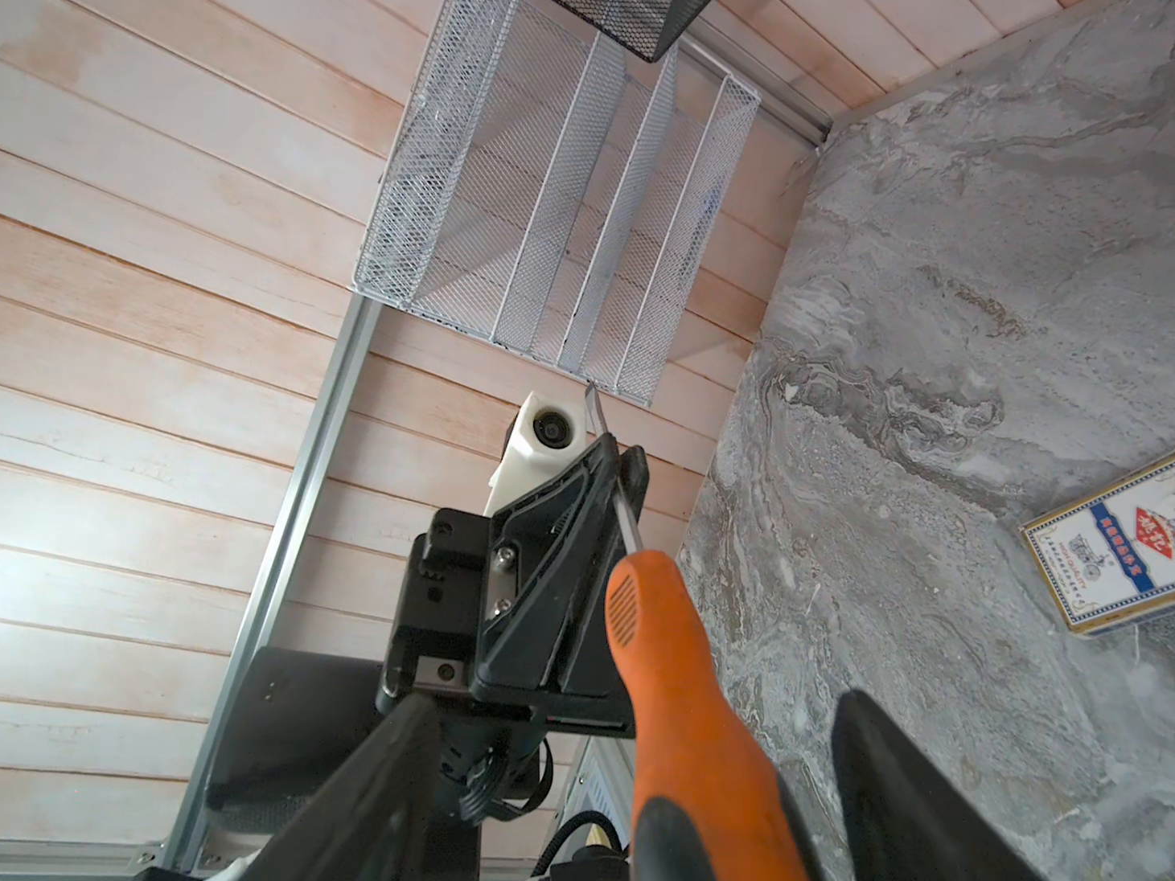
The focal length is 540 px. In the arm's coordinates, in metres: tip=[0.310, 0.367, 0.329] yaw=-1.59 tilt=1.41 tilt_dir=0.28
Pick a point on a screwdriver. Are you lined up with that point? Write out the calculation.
Screwdriver: at (723, 844)
Going straight down, the gripper lands at: (651, 728)
Error right in the image ≈ 0.017 m
Error up in the image ≈ -0.018 m
Image right, in the arm's axes = (cos(yaw), sin(yaw)) = (cos(-1.59), sin(-1.59)) = (-0.019, -1.000)
Image up, in the arm's axes = (-sin(yaw), cos(yaw)) = (1.000, -0.019)
Move = error right × image right + error up × image up = 0.017 × (-0.019, -1.000) + (-0.018) × (1.000, -0.019) = (-0.018, -0.017) m
New position = tip + move = (0.310, 0.367) + (-0.018, -0.017) = (0.292, 0.350) m
Distance to move = √((-0.018)² + (-0.017)²) = 0.025 m
Lined up (within 0.02 m)? 0.025 ≥ 0.02, so no
